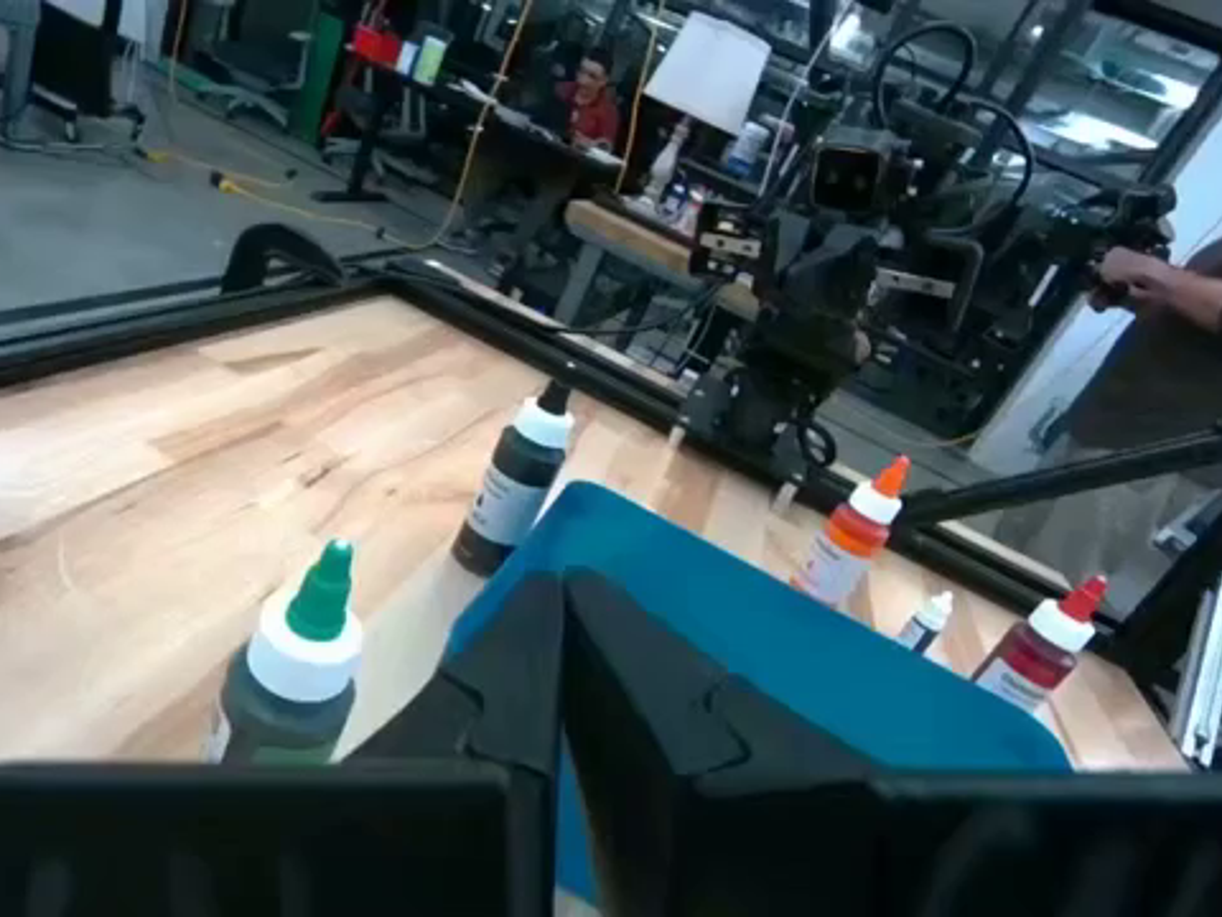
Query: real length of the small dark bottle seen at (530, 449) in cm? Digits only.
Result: 11.0
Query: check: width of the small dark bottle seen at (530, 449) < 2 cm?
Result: no
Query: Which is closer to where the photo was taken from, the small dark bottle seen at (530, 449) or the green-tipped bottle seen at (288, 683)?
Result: green-tipped bottle
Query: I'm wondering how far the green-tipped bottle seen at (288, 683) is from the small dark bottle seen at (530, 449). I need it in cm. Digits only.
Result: 22.5
